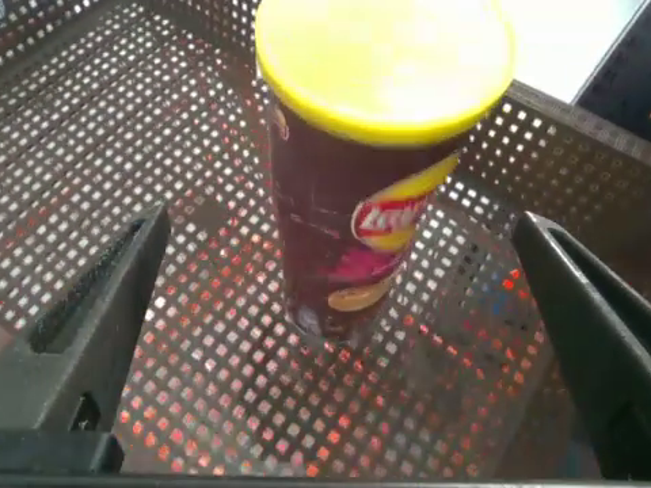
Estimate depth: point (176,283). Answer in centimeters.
29.6 centimeters
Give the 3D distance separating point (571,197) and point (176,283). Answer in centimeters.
27.7 centimeters
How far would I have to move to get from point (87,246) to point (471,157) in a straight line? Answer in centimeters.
28.5 centimeters
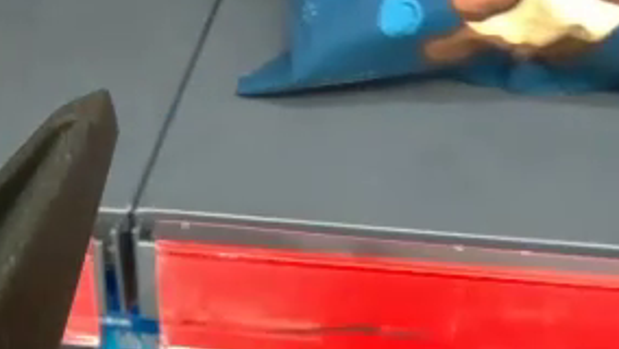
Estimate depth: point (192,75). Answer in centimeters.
28.8 centimeters
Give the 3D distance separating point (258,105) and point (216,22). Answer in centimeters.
5.8 centimeters
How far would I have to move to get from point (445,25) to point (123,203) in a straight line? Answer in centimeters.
12.4 centimeters
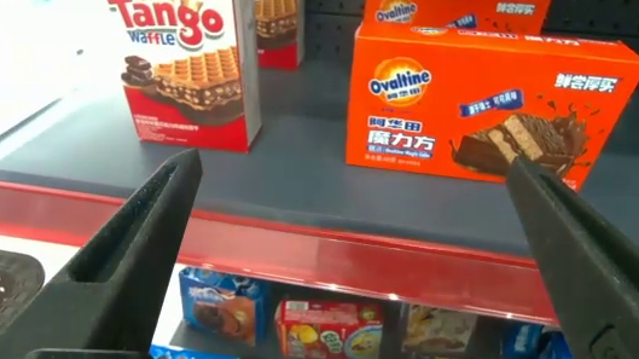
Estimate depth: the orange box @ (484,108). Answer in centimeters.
26.0 centimeters
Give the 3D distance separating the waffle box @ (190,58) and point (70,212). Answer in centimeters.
14.3 centimeters
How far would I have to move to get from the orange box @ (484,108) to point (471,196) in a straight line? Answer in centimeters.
6.1 centimeters
